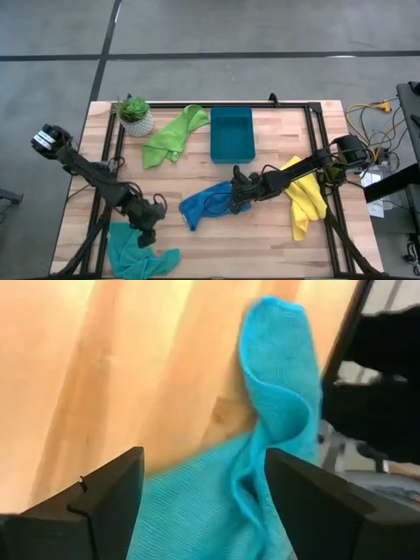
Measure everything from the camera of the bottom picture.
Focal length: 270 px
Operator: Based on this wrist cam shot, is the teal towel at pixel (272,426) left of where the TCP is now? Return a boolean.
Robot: false
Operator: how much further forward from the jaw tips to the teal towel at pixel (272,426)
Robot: approximately 7 centimetres
